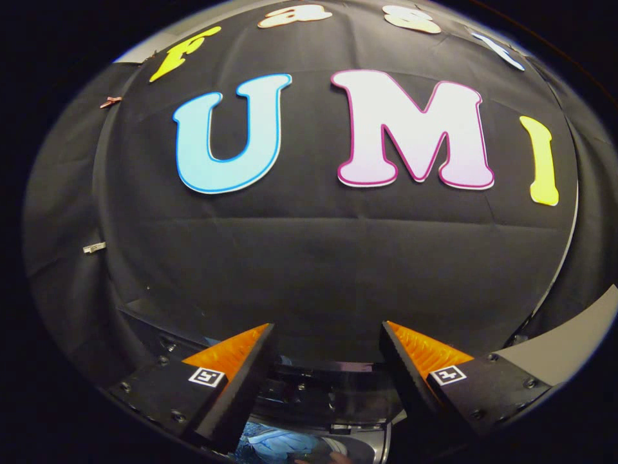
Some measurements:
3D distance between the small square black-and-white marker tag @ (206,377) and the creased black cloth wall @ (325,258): 16 inches
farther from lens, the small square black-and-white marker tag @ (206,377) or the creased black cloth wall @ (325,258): the creased black cloth wall
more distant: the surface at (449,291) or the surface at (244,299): the surface at (244,299)
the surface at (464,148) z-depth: 13 inches
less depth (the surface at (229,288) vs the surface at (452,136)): the surface at (452,136)
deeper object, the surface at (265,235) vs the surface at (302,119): the surface at (265,235)
